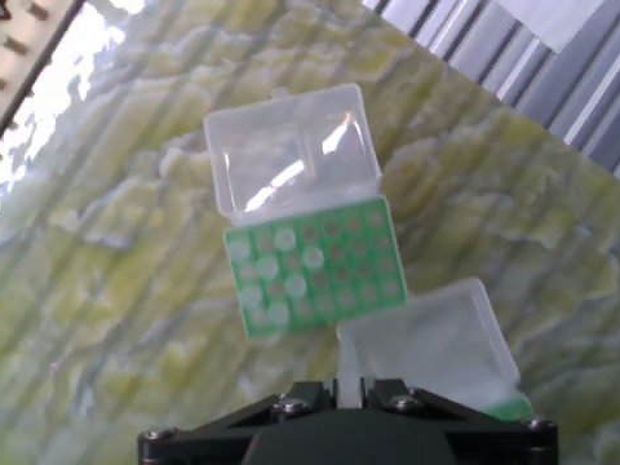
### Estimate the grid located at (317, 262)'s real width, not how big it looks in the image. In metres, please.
0.083 metres.

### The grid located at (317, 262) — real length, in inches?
4.7 inches.

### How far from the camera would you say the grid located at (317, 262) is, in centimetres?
42.2 centimetres.

